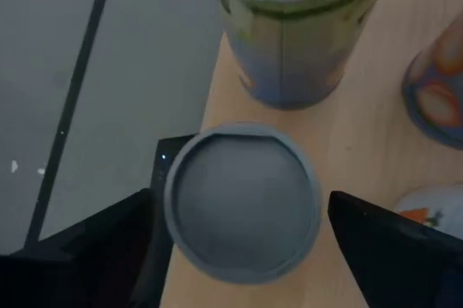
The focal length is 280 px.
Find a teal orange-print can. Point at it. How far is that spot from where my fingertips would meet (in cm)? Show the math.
Where the fingertips would meet: pixel (249, 205), depth ~ 11.0 cm
Teal orange-print can: pixel (449, 81), depth ~ 11.9 cm
Ahead = object depth - fingertip depth = 11.9 - 11.0 = 0.9 cm
Right of the fingertips ~ 8.8 cm
Down from the fingertips ~ -5.2 cm
Straight-line distance = sqrt(ahead**2 + right**2 + down**2) = sqrt(0.9**2 + 8.8**2 + (-5.2)**2) = 10.3 cm
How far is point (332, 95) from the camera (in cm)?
15.8
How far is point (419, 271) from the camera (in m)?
0.066
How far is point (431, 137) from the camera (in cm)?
14.6
